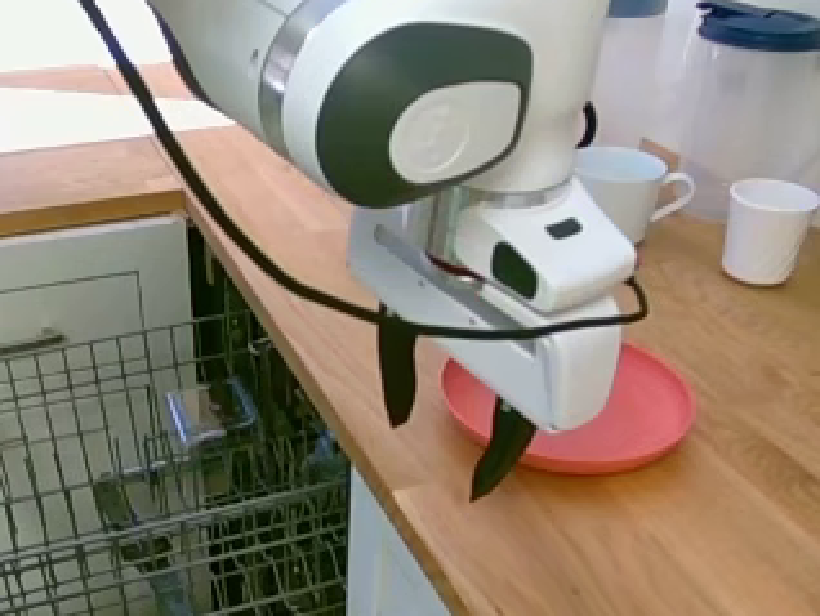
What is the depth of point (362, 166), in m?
0.432
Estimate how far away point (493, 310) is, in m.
0.561
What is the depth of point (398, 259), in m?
0.616
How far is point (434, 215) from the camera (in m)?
0.531
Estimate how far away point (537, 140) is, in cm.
49.3
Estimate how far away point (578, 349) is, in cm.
51.4
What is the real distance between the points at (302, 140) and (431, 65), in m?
0.066
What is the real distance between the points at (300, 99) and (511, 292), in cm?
16.2
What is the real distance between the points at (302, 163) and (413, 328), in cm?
21.2
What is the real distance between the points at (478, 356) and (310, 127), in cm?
20.2
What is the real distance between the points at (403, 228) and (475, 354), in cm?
8.9
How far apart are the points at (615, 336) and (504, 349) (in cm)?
6.2
